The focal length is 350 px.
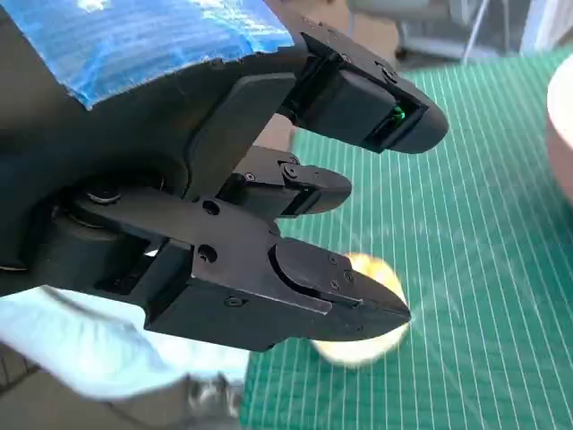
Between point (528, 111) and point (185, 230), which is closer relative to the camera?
point (185, 230)

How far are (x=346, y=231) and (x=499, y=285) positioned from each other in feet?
0.43

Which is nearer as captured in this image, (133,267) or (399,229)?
(133,267)

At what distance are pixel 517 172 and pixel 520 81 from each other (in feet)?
0.46

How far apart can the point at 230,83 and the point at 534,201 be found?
321mm

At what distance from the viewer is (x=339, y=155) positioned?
1.295 ft

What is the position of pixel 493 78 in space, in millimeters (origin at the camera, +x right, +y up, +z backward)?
(240, 160, -401)

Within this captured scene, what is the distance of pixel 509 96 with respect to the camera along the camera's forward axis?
376 mm

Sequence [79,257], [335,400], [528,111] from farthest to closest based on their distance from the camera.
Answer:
[528,111], [335,400], [79,257]

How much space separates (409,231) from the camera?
311 millimetres

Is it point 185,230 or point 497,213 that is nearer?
point 185,230

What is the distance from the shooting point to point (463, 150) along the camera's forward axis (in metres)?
0.35

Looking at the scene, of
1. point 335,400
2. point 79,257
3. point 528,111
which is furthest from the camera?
point 528,111

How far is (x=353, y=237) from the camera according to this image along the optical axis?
1.069 feet

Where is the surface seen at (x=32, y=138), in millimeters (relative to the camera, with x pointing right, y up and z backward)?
(-36, 11, -50)

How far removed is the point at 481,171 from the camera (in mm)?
327

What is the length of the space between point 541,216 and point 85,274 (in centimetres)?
33.2

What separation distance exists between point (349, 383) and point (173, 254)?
0.732ft

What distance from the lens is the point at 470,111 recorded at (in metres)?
0.38

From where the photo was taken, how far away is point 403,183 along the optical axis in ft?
1.14

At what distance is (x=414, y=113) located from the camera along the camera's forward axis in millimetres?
120

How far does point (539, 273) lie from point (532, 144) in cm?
14.0

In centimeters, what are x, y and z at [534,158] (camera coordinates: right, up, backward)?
(23.0, 5.5, -32.1)
